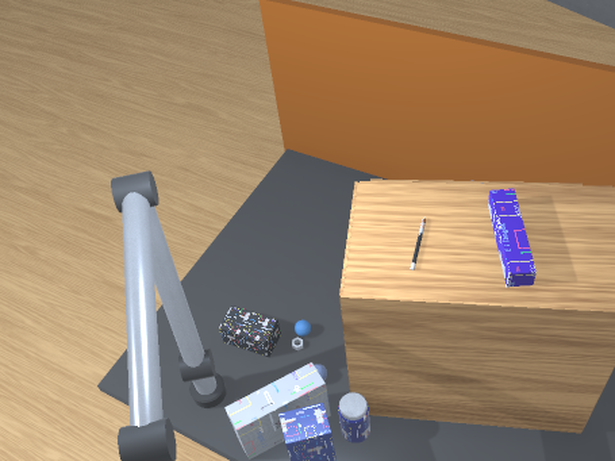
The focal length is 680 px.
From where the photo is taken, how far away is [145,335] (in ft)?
3.335

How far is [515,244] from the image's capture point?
115.4 centimetres

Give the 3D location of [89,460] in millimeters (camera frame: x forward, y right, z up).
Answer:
(2451, -810, -854)

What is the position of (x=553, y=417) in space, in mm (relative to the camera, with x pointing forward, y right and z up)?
(1375, 499, -380)

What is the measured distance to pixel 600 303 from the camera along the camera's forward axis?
1.103m

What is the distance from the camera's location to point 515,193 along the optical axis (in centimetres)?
122.9

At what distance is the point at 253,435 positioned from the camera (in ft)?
4.527

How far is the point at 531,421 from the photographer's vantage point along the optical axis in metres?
1.401

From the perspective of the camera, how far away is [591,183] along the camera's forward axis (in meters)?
1.619

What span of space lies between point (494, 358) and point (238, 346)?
0.643 metres

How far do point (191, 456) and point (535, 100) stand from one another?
1692 mm

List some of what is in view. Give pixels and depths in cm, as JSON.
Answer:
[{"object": "box", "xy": [308, 440], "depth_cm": 128.7}, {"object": "jar", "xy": [354, 417], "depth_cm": 135.4}]

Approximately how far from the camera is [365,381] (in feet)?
4.509

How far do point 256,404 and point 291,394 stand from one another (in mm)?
75

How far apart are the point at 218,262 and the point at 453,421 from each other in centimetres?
74.2
